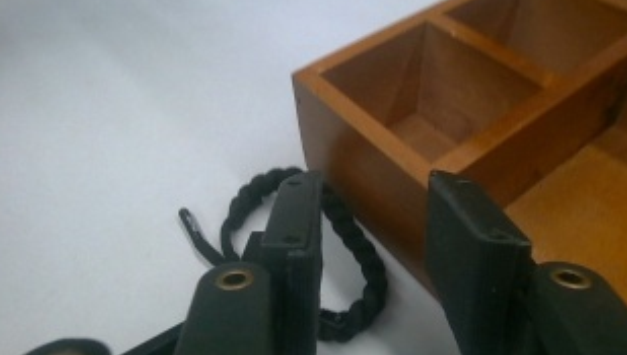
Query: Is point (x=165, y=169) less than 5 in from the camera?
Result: no
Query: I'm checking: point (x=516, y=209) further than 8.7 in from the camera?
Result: no
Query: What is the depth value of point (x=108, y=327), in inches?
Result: about 6.1 in
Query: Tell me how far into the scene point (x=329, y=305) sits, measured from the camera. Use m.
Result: about 0.155 m
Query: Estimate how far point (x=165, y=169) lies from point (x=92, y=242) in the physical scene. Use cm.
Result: about 4.4 cm
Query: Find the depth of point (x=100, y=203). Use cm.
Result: about 19.2 cm
